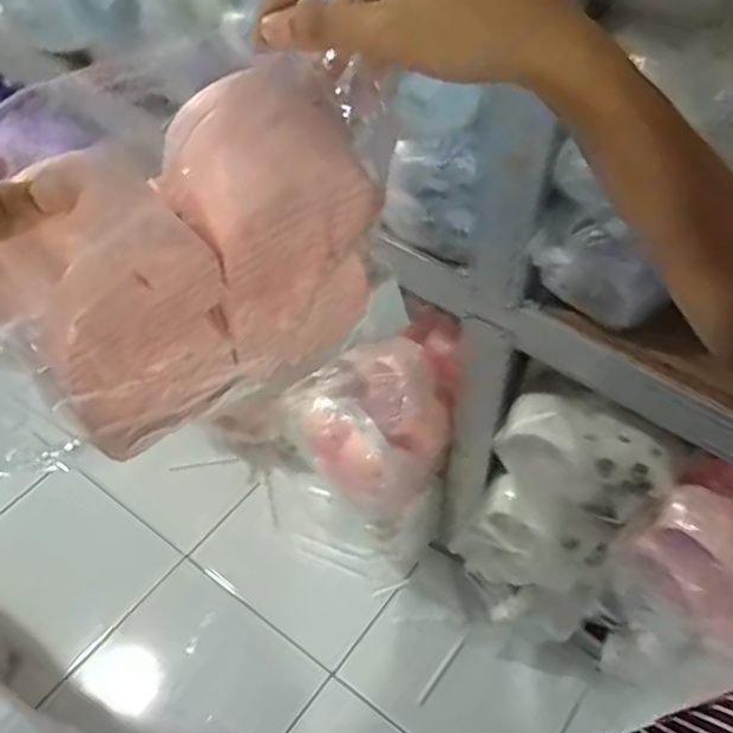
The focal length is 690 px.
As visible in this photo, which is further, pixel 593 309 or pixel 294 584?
pixel 294 584

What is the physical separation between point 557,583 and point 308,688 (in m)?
0.528

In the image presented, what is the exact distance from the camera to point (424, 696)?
1244 mm

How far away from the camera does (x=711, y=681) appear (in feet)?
3.010

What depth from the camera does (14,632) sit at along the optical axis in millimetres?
1390

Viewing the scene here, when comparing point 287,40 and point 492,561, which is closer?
point 287,40

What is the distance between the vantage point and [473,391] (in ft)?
3.503

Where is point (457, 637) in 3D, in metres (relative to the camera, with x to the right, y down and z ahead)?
(0.174, 0.519, 1.287)

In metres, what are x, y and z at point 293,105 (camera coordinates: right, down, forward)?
(-0.029, -0.105, 0.287)

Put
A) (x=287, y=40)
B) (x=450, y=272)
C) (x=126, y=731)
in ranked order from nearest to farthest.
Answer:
1. (x=287, y=40)
2. (x=450, y=272)
3. (x=126, y=731)

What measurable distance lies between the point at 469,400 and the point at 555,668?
0.535 m

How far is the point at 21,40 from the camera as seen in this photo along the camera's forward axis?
0.921m

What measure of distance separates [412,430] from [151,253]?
2.684 feet

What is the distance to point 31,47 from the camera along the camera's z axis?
0.934 m

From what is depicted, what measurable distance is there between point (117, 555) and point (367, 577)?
0.529 metres

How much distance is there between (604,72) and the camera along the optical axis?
25.8 centimetres

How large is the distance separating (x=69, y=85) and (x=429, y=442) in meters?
0.726

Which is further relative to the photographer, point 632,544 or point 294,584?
point 294,584

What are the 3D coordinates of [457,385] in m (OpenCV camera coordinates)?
(0.143, 0.030, 1.072)

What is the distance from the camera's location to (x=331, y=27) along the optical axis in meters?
0.270

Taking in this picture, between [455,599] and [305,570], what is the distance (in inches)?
12.57

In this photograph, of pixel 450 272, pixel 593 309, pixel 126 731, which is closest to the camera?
pixel 593 309

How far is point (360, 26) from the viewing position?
262 mm
